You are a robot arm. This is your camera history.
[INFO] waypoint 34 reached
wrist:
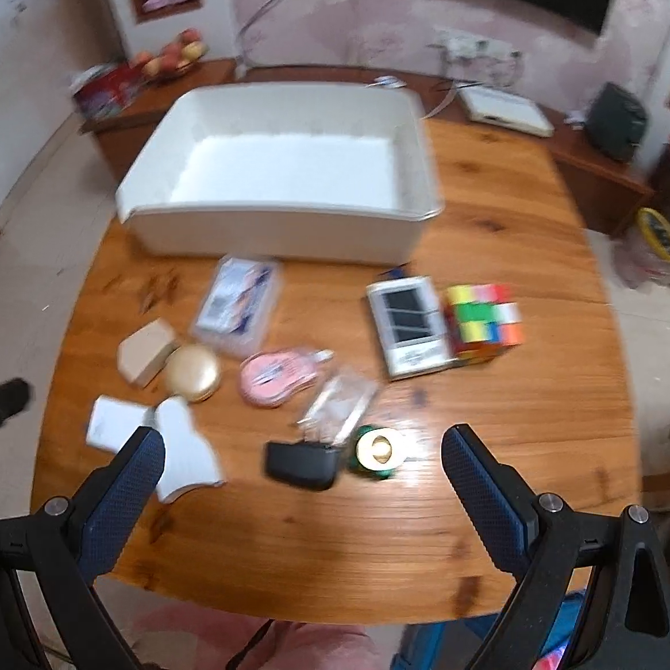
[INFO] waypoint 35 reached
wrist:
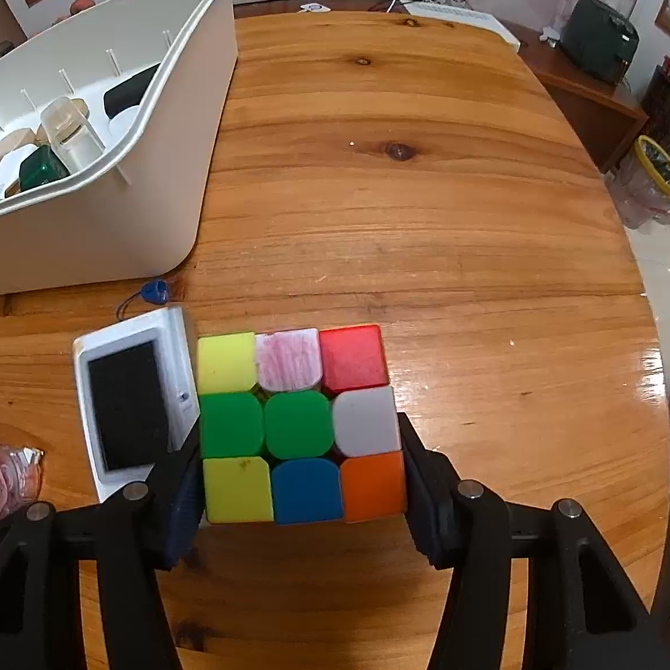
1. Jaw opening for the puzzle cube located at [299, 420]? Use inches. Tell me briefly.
It measures about 0.7 inches.
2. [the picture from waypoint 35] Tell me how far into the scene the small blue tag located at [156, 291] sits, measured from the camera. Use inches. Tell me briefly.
Its depth is about 6.2 inches.
